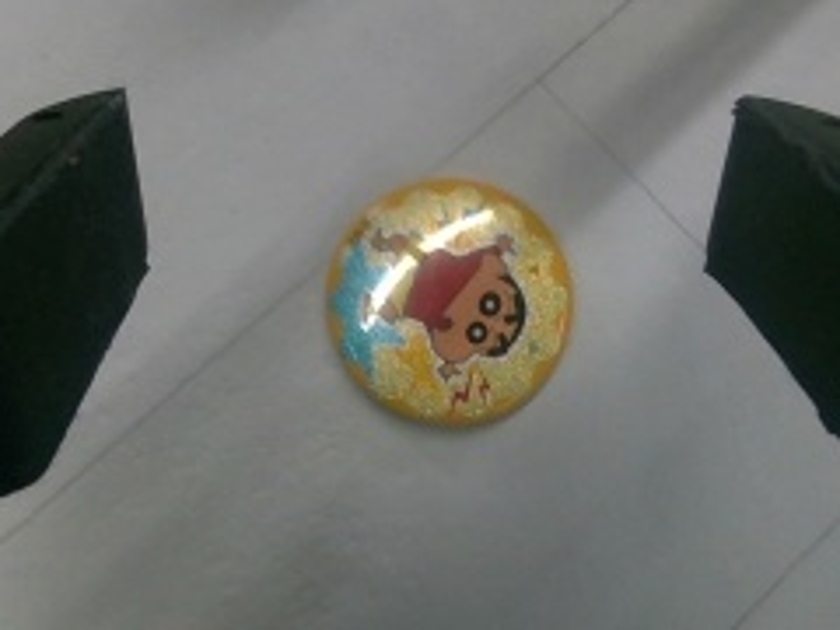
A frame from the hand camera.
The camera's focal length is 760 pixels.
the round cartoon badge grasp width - 0.043m
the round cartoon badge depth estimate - 0.135m
